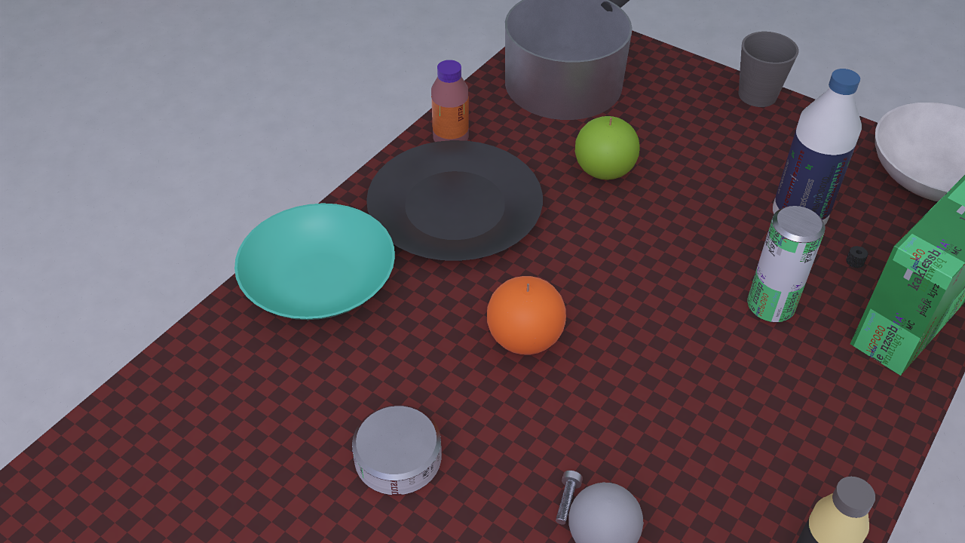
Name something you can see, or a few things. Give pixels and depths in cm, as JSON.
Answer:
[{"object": "can", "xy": [785, 263], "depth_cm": 101.5}, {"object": "bottle", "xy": [822, 148], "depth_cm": 109.3}]

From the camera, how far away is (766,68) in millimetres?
1291

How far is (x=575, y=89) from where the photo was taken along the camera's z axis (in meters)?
1.29

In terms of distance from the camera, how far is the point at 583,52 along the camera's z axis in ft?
4.68

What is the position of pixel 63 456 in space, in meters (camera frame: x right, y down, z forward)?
(-0.411, 0.182, 0.964)

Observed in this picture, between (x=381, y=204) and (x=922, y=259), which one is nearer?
(x=922, y=259)

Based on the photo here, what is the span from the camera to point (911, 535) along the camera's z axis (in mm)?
1792

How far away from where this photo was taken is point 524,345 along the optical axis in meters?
1.01

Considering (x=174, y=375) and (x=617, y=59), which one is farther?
(x=617, y=59)

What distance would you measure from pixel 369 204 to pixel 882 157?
0.63 metres

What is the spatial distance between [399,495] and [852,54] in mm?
2354

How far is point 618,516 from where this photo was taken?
0.85 meters

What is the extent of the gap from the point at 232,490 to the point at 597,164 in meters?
0.57

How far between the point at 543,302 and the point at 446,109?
0.35 m

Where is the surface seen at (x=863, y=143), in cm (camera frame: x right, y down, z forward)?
(50.3, -16.9, 129.7)

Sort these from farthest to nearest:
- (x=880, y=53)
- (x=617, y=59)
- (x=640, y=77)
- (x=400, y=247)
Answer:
(x=880, y=53)
(x=640, y=77)
(x=617, y=59)
(x=400, y=247)

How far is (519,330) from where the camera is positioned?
3.290 feet

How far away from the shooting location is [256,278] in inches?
43.47
